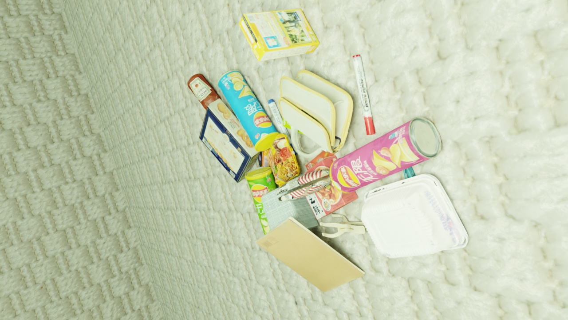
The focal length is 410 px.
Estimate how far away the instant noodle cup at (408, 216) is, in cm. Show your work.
Edges: (368, 233), (454, 207)
Real size across the view ≈ 15.5 cm
Size in pixels = √((454 − 368)² + (233 − 207)²) = 90 px
Depth = focal length × real size ÷ size in pixels = 410 × 15.5 ÷ 90 = 70.6 cm
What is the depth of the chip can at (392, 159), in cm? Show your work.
Edges: (330, 177), (438, 131)
Real size across the view ≈ 20.4 cm
Size in pixels = √((438 − 330)² + (177 − 131)²) = 117 px
Depth = focal length × real size ÷ size in pixels = 410 × 20.4 ÷ 117 = 71.5 cm
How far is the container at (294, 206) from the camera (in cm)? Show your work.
Edges: (261, 198), (318, 224)
Real size across the view ≈ 14.7 cm
Size in pixels = √((318 − 261)² + (224 − 198)²) = 63 px
Depth = focal length × real size ÷ size in pixels = 410 × 14.7 ÷ 63 = 95.7 cm
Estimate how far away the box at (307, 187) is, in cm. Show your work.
Edges: (277, 197), (330, 174)
Real size across the view ≈ 11.8 cm
Size in pixels = √((330 − 277)² + (197 − 174)²) = 58 px
Depth = focal length × real size ÷ size in pixels = 410 × 11.8 ÷ 58 = 83.4 cm
